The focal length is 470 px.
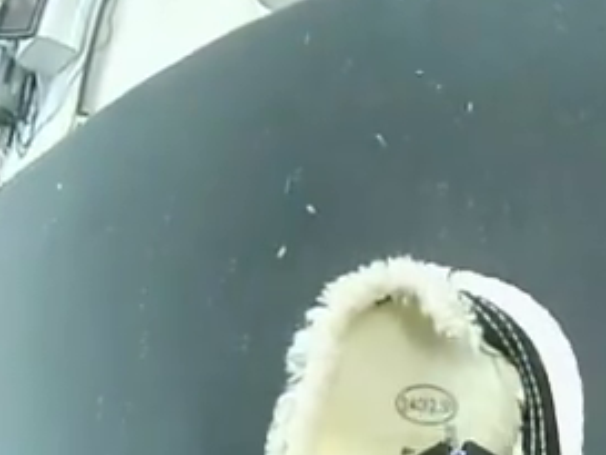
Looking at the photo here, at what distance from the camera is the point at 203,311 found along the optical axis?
19.0 cm

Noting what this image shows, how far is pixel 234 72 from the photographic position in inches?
7.96

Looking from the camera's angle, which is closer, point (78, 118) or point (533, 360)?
point (533, 360)

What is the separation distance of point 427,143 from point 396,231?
0.031 meters

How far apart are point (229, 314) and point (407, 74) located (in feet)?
0.365

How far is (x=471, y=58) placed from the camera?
5.79 inches

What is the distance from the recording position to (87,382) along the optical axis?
0.234 metres

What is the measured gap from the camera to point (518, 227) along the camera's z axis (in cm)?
13.1

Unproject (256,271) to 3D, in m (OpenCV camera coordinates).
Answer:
(-0.018, 0.016, 0.178)

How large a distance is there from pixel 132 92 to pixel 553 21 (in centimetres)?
21.0

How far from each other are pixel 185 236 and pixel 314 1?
0.113 metres

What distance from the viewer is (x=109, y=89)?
156.5 centimetres

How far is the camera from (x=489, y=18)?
0.480ft

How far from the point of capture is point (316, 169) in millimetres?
171

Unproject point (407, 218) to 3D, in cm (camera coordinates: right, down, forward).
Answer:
(3.4, -0.3, 15.0)

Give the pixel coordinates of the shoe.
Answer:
(378, 380)

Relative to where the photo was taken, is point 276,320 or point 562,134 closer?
point 562,134

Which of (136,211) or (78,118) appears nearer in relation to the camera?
(136,211)
